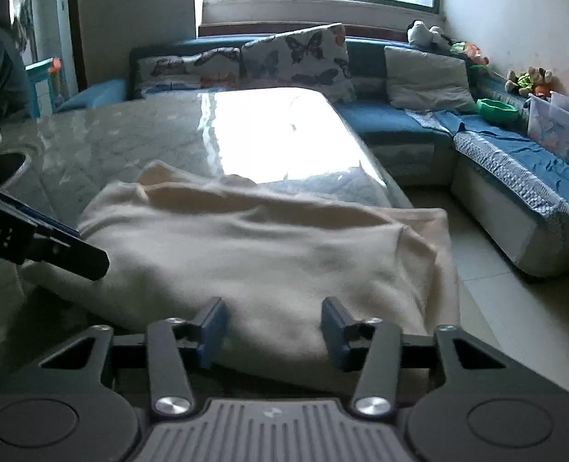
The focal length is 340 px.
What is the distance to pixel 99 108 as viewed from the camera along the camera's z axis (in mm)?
616

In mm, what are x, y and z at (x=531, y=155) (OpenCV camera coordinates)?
(1174, -349, 1279)

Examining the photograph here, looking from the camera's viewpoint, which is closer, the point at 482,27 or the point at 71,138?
the point at 71,138

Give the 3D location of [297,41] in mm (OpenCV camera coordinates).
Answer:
(80, -1072, 1723)

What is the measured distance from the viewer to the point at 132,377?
5.38 inches

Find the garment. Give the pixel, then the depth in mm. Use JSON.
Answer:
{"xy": [254, 255], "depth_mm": 204}

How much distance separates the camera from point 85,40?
1.667m

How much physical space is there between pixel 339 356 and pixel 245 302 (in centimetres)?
8.1

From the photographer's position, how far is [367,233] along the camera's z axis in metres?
0.215

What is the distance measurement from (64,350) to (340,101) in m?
1.982

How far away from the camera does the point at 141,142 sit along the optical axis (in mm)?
431

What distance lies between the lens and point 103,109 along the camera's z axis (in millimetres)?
608

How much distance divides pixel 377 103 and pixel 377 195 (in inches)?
70.43

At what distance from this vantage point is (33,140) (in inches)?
19.18

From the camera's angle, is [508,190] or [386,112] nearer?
[508,190]

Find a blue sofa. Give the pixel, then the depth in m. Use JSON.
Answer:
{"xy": [502, 163], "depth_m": 1.215}

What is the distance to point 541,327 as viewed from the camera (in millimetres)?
951

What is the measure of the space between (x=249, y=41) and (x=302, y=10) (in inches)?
34.55

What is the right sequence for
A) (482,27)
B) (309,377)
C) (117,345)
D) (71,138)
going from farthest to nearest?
(482,27) → (71,138) → (309,377) → (117,345)
